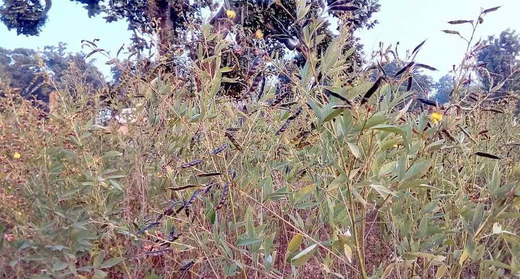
<question>Please estimate the real-world length of the dark brown seed pod at (181, 187), taking its longest visible dimension. Measure in cm.</question>
<answer>~6.2 cm.</answer>
<question>Tell me: the dark brown seed pod at (181, 187) or the green leaf at (378, 188), which is nearer the camera?</question>
<answer>The green leaf.</answer>
<question>Please compute the straight-line distance between the dark brown seed pod at (181, 187) and the green leaf at (378, 188). Measure in cm.</question>
<answer>~38.9 cm.</answer>
